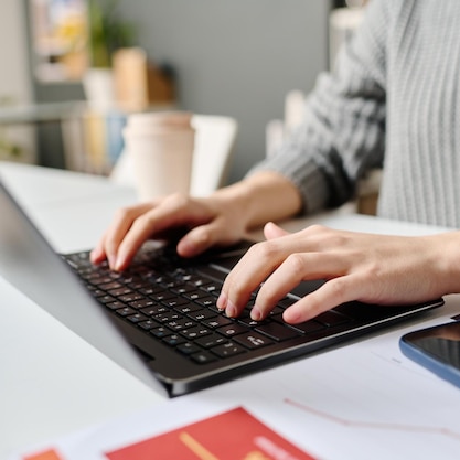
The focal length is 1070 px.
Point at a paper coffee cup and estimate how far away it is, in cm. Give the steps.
Pixel: (160, 152)
Opposite edges: (158, 113), (161, 196)
Apparent span = √((161 - 158)² + (196 - 113)²) = 83 px
Actual span ≈ 10.8 cm
Distance = focal length × actual span / apparent span = 1070 × 10.8 / 83 = 139.2 cm
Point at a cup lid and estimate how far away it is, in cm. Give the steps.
Pixel: (160, 119)
Opposite edges: (127, 120), (191, 118)
Apparent span = √((191 - 127)² + (120 - 118)²) = 64 px
Actual span ≈ 8.2 cm
Distance = focal length × actual span / apparent span = 1070 × 8.2 / 64 = 137.1 cm
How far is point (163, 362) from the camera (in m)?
0.79
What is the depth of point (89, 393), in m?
0.78
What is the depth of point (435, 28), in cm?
148.7
